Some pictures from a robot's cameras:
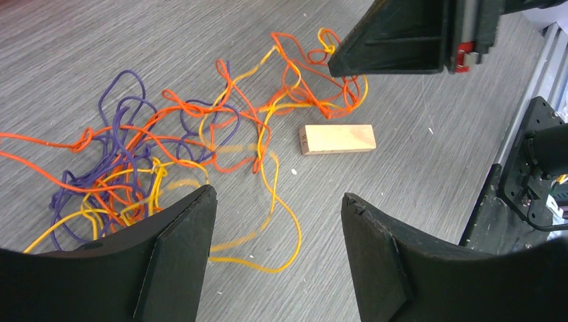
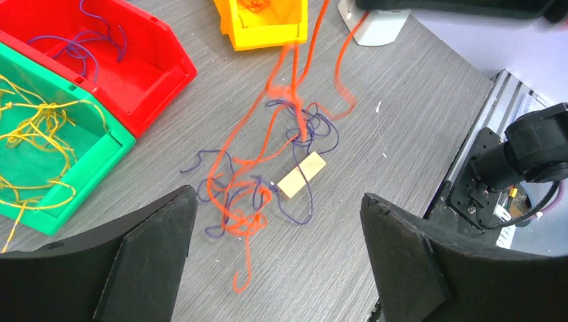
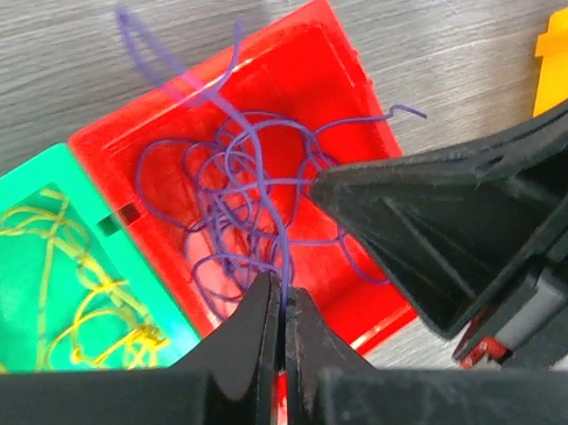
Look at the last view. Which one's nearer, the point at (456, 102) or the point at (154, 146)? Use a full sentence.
Out of the point at (456, 102) and the point at (154, 146), closest to the camera is the point at (154, 146).
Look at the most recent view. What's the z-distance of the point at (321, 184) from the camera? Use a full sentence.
Along the camera's viewing axis, the point at (321, 184) is 0.203 meters out.
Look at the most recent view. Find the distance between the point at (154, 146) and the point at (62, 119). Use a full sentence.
From the point at (154, 146) to the point at (62, 119) it is 0.047 meters.
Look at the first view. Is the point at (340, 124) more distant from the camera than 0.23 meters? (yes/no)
Yes
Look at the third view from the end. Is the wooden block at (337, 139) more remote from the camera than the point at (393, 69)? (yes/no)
Yes
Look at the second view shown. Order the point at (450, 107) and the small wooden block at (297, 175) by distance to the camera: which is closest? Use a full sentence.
Of the point at (450, 107) and the small wooden block at (297, 175), the shallower in depth is the small wooden block at (297, 175).
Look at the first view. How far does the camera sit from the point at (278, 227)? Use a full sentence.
In camera coordinates, the point at (278, 227) has a depth of 0.242 meters.
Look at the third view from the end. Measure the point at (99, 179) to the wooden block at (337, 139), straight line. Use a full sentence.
The point at (99, 179) and the wooden block at (337, 139) are 0.191 meters apart.
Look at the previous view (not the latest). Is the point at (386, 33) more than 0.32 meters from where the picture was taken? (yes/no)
Yes
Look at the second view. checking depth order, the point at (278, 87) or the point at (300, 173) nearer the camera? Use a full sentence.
Looking at the point at (278, 87) and the point at (300, 173), the camera sits closer to the point at (300, 173).
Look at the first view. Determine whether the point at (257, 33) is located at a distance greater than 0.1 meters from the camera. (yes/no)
Yes
